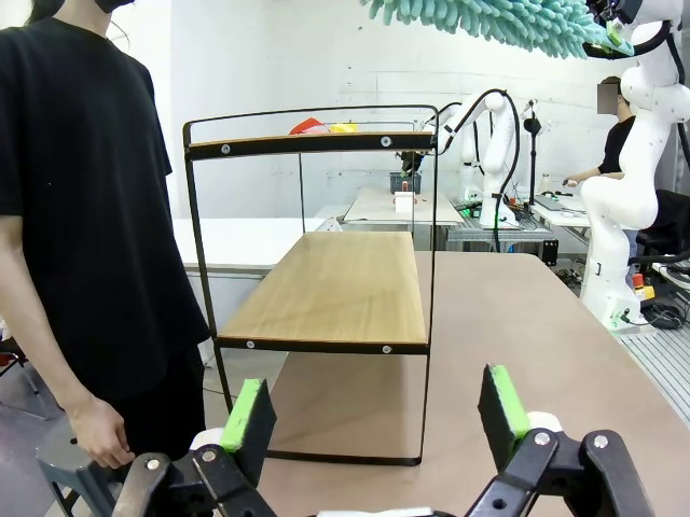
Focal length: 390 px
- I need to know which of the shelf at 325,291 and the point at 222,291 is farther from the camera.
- The point at 222,291.
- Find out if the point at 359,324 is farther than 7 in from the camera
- Yep.
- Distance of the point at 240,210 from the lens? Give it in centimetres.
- 263.7 cm.
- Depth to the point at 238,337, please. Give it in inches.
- 13.8 in.
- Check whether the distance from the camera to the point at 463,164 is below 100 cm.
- Nope.
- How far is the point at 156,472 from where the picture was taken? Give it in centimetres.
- 8.3 cm.
